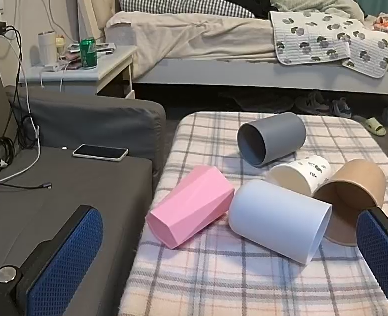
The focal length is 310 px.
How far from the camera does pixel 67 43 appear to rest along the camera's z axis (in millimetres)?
1428

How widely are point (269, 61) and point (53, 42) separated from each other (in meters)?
1.039

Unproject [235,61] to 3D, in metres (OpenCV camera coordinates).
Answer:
(0.205, -0.484, 1.475)

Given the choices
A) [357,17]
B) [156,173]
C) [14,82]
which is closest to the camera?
[156,173]

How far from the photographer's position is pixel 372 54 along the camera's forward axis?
4.417 ft

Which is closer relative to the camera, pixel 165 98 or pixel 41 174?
pixel 41 174

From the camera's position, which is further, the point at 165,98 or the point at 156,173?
the point at 165,98

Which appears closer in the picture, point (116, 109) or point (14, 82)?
point (116, 109)

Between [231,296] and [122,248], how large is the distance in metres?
0.378

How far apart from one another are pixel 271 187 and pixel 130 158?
1.995 feet

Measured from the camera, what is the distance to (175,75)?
5.096ft

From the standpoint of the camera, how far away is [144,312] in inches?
10.70

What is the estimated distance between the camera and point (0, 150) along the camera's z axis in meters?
0.793

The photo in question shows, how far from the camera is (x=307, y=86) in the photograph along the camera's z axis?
1.501 metres

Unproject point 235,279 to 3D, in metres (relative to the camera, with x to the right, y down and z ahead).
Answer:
(0.041, 0.129, 0.305)

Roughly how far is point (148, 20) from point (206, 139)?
3.861 ft

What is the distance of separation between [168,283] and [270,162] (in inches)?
10.69

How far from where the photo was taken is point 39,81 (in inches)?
42.12

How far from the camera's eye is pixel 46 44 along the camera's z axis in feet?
3.632

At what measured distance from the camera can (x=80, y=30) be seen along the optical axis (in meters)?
1.486

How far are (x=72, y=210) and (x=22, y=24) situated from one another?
0.851 m

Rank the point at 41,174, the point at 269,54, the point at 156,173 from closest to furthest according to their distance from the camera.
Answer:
the point at 41,174 < the point at 156,173 < the point at 269,54

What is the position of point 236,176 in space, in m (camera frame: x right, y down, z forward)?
(0.064, 0.029, 0.463)
